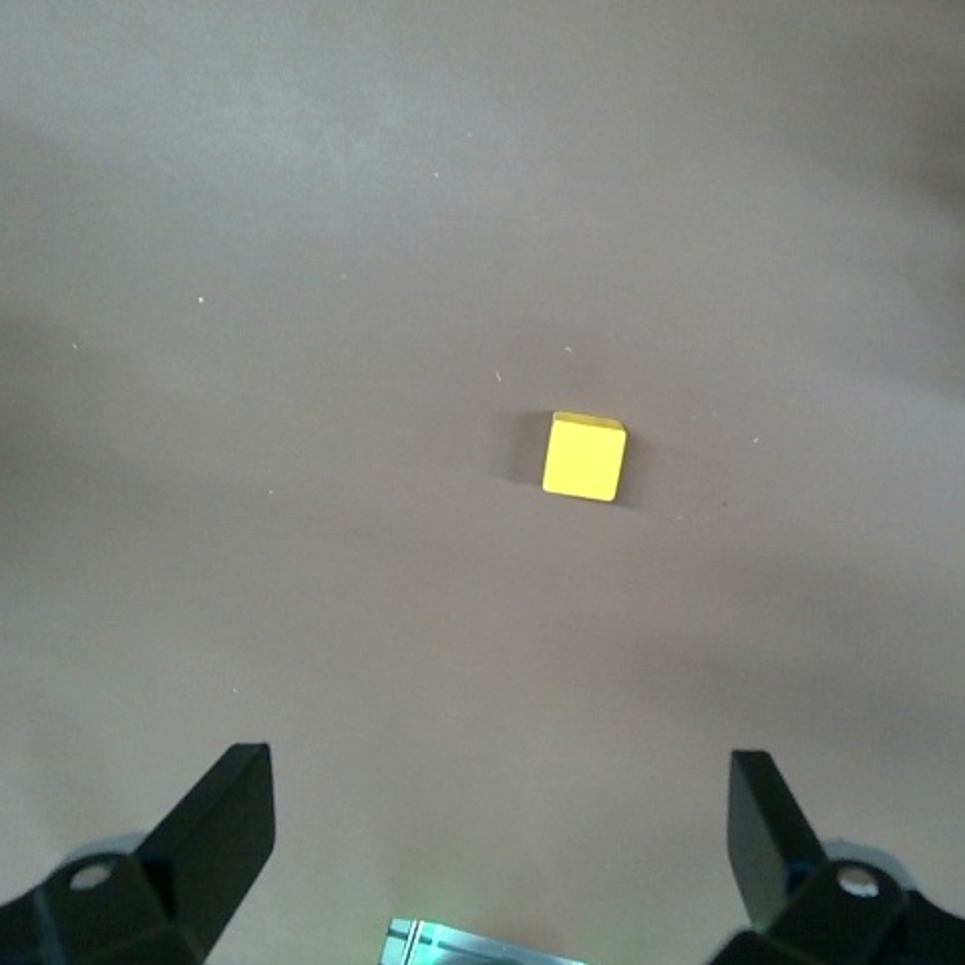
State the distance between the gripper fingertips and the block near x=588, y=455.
0.374 m
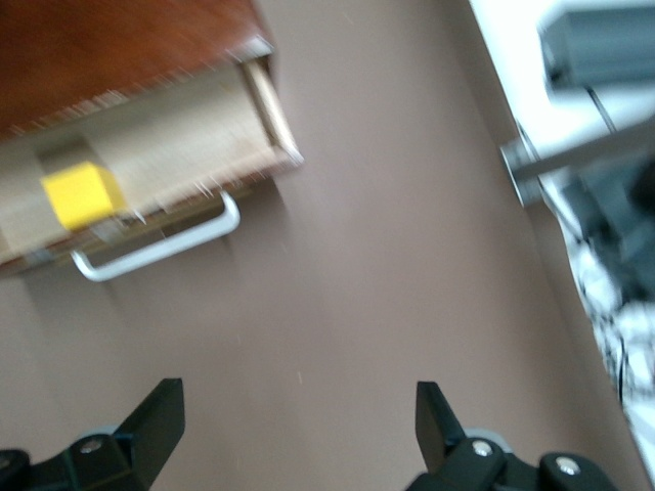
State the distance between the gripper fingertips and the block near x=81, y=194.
0.332 m
